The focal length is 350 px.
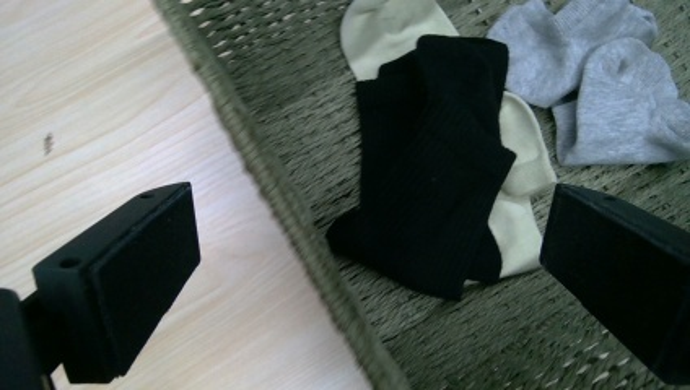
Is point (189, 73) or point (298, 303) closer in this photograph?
point (298, 303)

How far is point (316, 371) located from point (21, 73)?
301 millimetres

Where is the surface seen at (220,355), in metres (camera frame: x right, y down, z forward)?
(-0.081, 0.104, 0.228)

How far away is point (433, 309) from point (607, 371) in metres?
0.112

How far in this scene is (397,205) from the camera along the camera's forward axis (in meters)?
0.211

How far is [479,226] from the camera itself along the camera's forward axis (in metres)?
0.210

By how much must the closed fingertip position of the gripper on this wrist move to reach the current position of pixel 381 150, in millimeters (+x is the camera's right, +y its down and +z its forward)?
(14, -31, 118)

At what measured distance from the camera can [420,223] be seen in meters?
0.212

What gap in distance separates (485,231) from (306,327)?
0.419 feet

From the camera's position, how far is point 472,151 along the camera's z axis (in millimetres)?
210

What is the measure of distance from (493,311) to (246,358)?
0.528 ft

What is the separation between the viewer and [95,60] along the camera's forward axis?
261 millimetres

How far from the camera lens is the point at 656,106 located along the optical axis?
0.218m

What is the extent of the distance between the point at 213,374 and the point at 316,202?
0.423ft

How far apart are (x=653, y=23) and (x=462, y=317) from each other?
9.58 inches

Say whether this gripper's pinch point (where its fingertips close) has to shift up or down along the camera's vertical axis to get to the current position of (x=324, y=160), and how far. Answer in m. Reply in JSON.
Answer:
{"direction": "up", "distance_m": 0.026}

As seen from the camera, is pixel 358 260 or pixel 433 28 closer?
pixel 358 260

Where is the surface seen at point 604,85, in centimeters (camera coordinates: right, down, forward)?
(16.1, -6.8, 21.8)

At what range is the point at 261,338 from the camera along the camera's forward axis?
0.229m

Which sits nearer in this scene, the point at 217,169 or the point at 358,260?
the point at 358,260

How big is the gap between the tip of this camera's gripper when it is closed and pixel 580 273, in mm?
56

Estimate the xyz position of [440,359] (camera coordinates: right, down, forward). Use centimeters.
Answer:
(5.9, 10.2, 21.8)

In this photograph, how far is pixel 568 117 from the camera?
0.761 ft

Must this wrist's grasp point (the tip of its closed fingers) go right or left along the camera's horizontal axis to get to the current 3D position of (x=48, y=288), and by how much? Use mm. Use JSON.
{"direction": "left", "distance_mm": 58}

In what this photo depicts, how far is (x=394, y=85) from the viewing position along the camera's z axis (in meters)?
0.227
